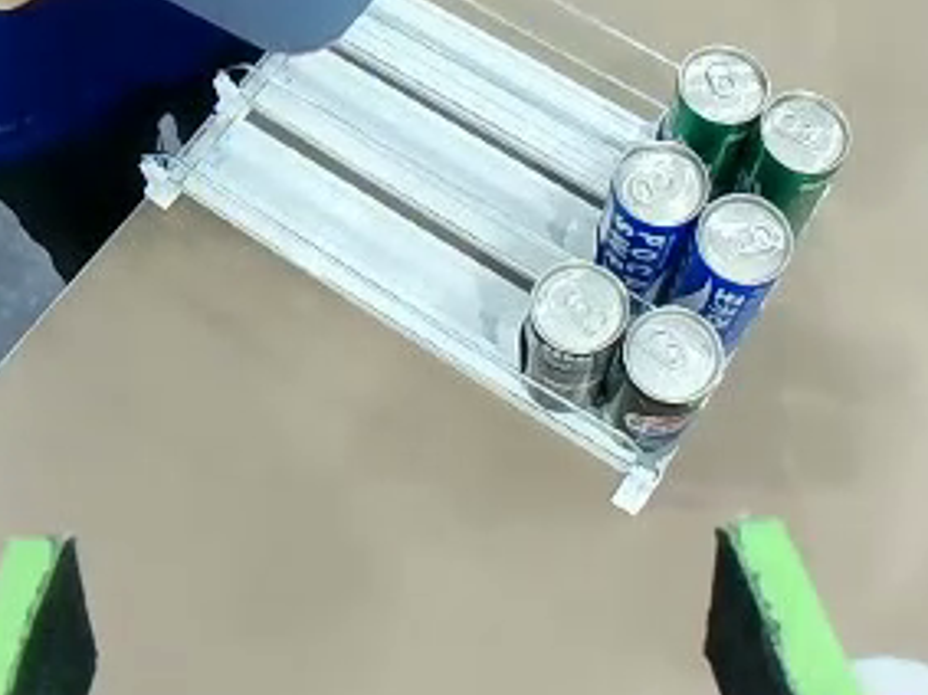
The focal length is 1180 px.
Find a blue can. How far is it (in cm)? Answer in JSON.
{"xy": [742, 247], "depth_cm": 59.3}
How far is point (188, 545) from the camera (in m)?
0.675
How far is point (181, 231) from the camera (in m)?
0.770
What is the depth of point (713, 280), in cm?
59.9
